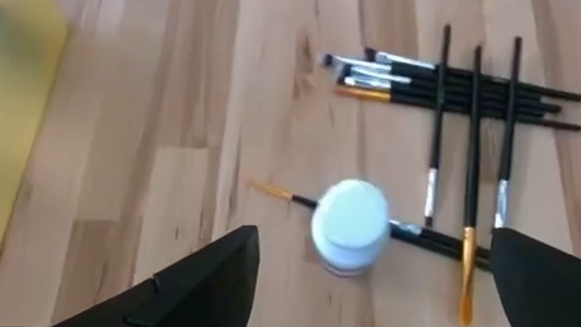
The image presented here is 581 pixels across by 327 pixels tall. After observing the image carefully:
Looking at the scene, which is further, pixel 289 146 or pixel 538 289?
pixel 289 146

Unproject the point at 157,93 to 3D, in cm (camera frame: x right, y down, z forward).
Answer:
(-9.1, -4.8, 29.8)

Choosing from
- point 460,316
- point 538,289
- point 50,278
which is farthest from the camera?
point 50,278

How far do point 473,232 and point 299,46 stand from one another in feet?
0.573

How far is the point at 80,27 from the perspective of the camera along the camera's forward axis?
32.6 cm

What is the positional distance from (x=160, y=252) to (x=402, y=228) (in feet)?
0.481

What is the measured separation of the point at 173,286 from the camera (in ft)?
0.241

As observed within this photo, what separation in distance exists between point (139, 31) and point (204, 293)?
288mm

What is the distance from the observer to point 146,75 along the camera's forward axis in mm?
305

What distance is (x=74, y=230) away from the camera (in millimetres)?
268

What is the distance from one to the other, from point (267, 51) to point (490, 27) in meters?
0.164

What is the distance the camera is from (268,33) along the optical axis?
0.308m

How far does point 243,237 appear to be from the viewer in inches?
3.87

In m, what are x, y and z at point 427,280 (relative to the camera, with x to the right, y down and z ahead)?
(0.081, 0.069, 0.233)

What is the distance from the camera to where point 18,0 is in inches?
10.69

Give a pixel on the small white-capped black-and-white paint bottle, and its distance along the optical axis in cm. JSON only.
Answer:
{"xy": [350, 224], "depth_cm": 15.1}

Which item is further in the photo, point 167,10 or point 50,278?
point 167,10

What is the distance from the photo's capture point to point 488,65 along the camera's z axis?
0.917ft
